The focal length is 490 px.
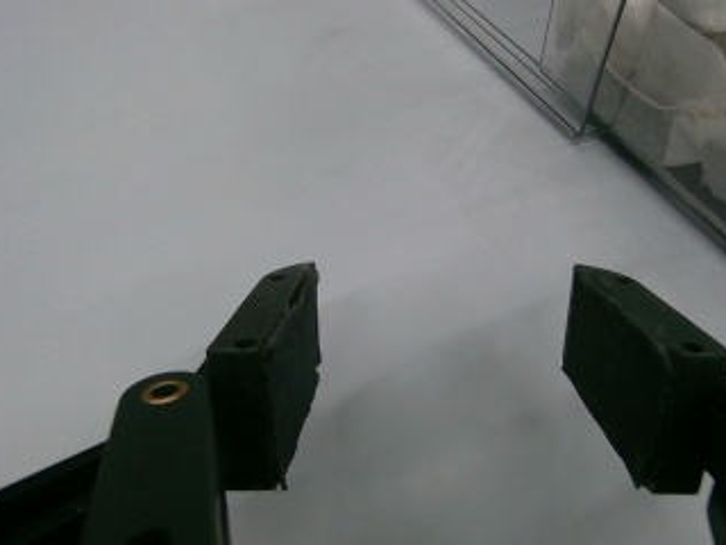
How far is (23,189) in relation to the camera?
17.4 centimetres

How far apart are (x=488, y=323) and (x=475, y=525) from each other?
0.159ft

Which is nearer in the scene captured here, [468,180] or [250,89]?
[468,180]

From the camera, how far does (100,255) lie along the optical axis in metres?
0.153

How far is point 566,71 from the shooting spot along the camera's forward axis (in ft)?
0.539

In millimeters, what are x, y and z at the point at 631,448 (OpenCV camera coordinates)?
(41, 27, 71)

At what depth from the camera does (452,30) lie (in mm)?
211

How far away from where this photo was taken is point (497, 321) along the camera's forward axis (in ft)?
0.418

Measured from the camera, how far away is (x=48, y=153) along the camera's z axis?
0.184m

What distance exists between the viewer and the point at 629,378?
0.236 ft

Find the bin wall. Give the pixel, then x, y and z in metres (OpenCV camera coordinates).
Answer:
(595,69), at (0.072, -0.063, 0.147)

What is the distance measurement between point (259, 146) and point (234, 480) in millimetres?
130

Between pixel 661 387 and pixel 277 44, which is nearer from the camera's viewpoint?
pixel 661 387

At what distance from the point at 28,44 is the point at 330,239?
190mm

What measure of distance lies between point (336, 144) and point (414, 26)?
0.274ft

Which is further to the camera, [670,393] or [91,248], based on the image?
[91,248]

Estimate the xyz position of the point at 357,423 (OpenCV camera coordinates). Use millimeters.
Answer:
(-1, 35, 115)

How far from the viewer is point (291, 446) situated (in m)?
0.077
